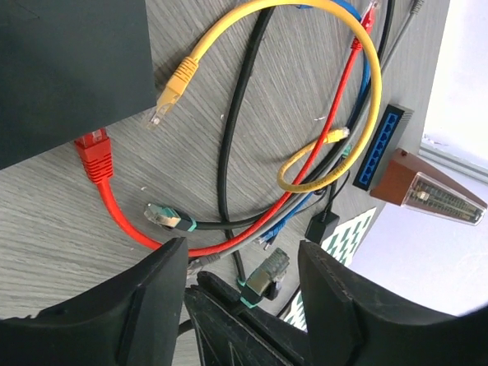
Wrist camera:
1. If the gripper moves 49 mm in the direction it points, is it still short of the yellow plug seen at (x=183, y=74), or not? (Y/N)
Y
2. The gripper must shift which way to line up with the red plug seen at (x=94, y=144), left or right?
left
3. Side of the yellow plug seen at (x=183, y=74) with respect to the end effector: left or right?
left
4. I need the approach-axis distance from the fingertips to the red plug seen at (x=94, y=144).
roughly 3.7 cm
